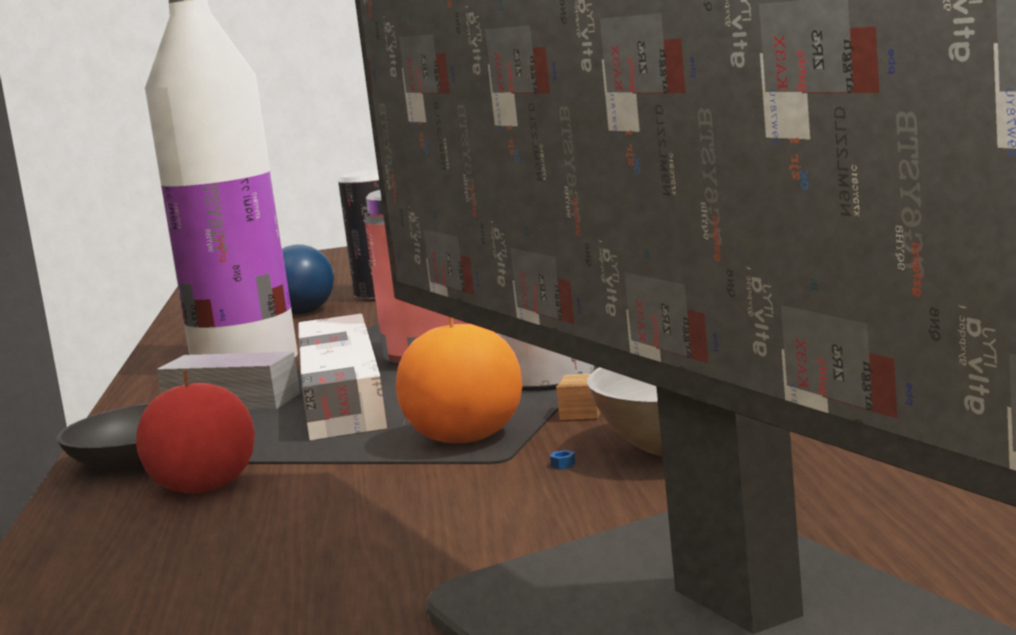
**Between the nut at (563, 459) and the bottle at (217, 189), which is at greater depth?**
bottle

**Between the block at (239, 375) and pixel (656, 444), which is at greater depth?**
block at (239, 375)

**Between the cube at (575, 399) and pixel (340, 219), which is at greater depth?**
pixel (340, 219)

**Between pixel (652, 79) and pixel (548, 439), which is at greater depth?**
pixel (548, 439)

